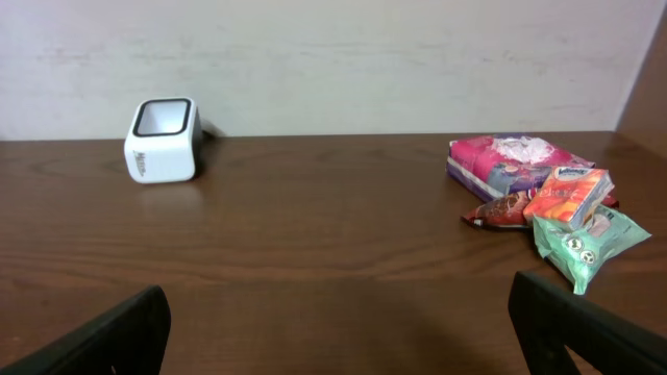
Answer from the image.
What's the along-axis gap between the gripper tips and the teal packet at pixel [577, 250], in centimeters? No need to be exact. 18
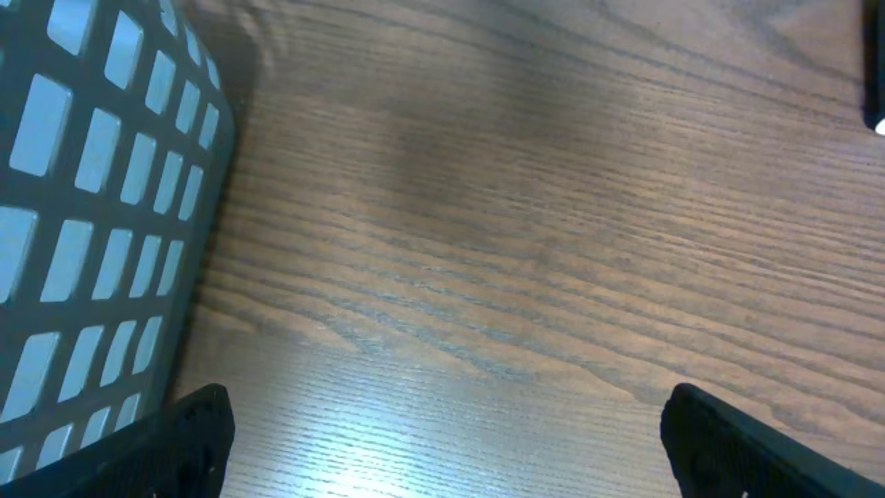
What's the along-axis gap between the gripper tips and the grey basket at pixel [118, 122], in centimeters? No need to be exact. 8
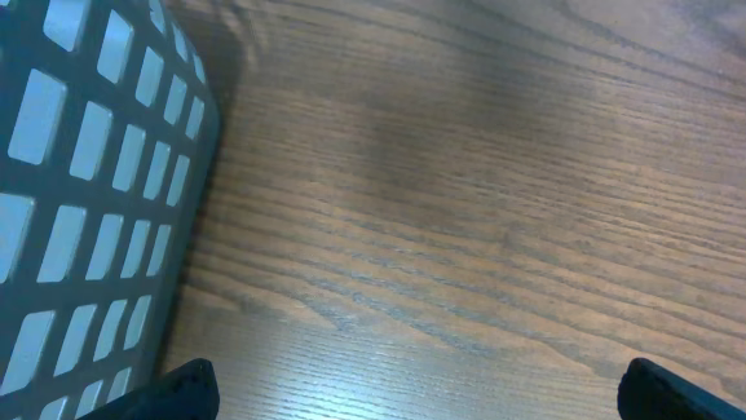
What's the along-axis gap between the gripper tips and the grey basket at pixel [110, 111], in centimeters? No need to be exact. 8
